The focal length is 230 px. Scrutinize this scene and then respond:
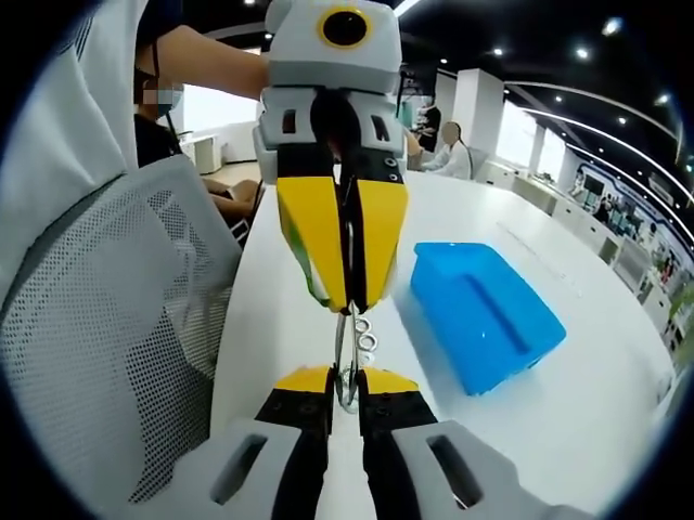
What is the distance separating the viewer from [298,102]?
0.098 meters

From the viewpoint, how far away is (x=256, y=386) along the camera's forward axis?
0.150 meters

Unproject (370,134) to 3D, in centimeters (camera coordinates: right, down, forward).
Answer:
(1.0, -6.4, 9.9)

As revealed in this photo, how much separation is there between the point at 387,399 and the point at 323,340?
0.126m

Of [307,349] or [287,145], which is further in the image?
[307,349]

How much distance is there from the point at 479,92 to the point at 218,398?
4.861m

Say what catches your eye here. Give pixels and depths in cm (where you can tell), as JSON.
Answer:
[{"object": "mesh chair", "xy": [119, 325]}, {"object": "container", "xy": [488, 310], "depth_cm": 23.9}]

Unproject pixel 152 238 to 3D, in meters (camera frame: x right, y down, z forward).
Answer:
(-0.205, -0.028, 0.173)

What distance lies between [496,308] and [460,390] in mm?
129

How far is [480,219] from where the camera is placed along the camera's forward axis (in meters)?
0.502

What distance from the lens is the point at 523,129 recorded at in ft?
11.369

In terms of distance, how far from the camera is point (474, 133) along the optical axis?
3275mm

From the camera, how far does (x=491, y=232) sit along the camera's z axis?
17.47 inches

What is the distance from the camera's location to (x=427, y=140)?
2.088 metres

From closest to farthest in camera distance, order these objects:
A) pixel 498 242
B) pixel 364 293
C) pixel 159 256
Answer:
pixel 364 293 < pixel 159 256 < pixel 498 242

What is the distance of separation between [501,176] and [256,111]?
4447 millimetres

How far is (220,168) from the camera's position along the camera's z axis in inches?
147.65

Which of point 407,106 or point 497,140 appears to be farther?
point 497,140
